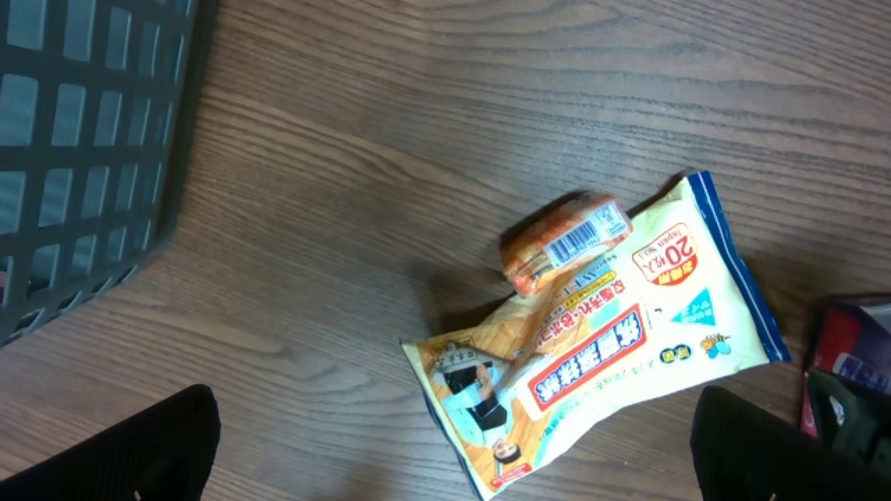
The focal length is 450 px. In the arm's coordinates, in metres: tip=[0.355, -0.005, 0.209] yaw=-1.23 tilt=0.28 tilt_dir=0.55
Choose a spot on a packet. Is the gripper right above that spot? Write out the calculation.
Packet: pixel (648, 324)
Going straight down, the gripper lands at: (465, 244)
Gap right in the image ≈ 0.118 m
Gap up in the image ≈ -0.045 m
Image right, in the arm's axes = (cos(yaw), sin(yaw)) = (cos(-1.23), sin(-1.23)) = (0.334, -0.942)
Image up, in the arm's axes = (-sin(yaw), cos(yaw)) = (0.942, 0.334)
Move = gap right · image right + gap up · image up = 0.118 · (0.334, -0.942) + (-0.045) · (0.942, 0.334) = (-0.003, -0.126) m
Goal = tip + move = (0.355, -0.005) + (-0.003, -0.126) = (0.352, -0.131) m
Distance to move = √((-0.003)² + (-0.126)²) = 0.126 m
Lined up (within 0.02 m)? 0.126 ≥ 0.02, so no
